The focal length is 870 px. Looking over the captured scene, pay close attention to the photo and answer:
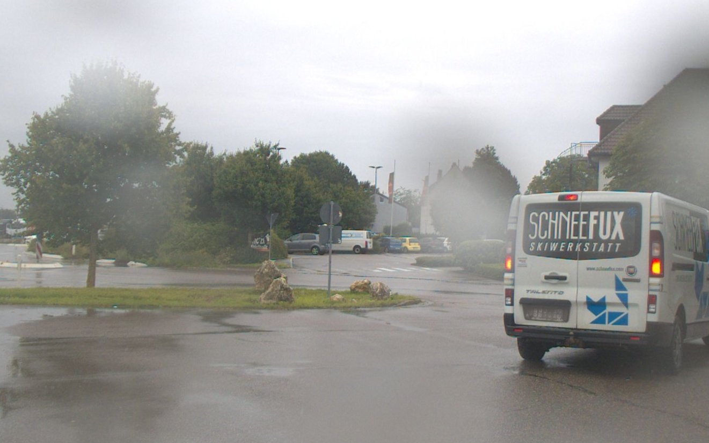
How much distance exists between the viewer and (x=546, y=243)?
9748 millimetres

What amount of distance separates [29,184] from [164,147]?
3.49 meters

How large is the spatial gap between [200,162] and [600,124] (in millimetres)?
26383

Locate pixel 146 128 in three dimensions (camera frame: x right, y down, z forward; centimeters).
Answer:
(-497, -212, 2063)

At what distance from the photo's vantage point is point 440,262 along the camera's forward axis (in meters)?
46.6

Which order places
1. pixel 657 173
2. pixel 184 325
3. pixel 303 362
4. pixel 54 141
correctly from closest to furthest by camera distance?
pixel 303 362 < pixel 184 325 < pixel 54 141 < pixel 657 173

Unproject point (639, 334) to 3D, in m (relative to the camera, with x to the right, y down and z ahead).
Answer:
(3.02, 1.14, 9.22)

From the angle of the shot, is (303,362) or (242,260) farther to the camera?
(242,260)

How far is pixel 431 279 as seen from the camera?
3740cm

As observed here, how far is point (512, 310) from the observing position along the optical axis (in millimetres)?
9956

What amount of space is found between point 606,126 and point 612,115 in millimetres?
850

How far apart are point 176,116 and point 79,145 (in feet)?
11.6

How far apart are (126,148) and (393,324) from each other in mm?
8794

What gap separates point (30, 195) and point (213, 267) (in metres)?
21.4

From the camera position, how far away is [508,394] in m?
8.45

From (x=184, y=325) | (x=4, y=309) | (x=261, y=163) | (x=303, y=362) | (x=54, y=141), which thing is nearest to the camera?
(x=303, y=362)

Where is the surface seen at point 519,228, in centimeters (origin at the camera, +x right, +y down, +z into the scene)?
(191, 7, 1007)

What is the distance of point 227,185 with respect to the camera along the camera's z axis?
46769 millimetres

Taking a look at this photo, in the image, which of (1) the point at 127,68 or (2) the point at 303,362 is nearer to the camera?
(2) the point at 303,362

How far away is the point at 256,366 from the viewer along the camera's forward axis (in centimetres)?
947

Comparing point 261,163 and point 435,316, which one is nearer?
point 435,316

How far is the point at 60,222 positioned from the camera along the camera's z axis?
21577mm

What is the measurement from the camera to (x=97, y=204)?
21.1 metres
